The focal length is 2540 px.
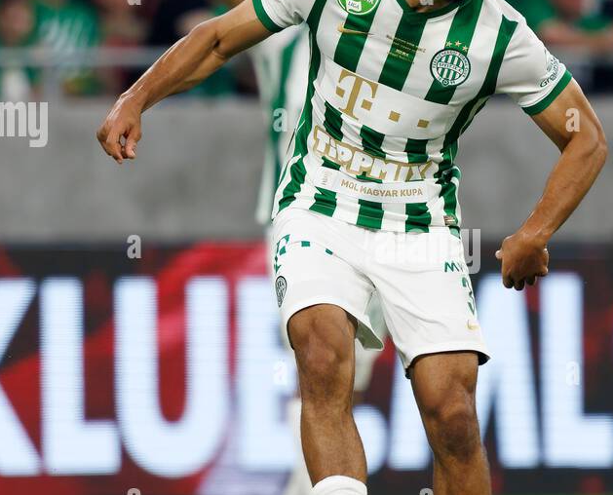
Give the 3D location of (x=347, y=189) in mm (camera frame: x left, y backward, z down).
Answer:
(-131, -8133, -186)

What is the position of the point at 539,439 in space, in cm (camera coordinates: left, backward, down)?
(-141, -1527, 116)

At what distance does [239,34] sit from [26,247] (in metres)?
7.12

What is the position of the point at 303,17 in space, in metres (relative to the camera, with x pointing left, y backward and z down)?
(0.01, -8.12, -0.73)

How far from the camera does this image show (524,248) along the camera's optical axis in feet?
25.4

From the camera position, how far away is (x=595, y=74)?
17122mm

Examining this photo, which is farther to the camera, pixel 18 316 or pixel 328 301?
pixel 18 316

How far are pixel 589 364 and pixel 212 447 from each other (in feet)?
7.64

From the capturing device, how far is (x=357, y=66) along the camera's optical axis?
806 centimetres

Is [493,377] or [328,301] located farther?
[493,377]

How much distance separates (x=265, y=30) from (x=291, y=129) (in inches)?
126

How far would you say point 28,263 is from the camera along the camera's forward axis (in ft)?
49.2

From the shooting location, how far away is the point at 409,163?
814 centimetres

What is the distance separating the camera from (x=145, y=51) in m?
16.0

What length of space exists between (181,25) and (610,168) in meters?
2.99

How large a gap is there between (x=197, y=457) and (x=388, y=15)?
7.30m

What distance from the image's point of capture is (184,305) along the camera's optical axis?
1514 centimetres

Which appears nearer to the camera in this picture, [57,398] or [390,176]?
[390,176]

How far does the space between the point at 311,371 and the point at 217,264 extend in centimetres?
747

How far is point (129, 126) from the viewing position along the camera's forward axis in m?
7.77

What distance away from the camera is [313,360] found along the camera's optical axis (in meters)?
7.84
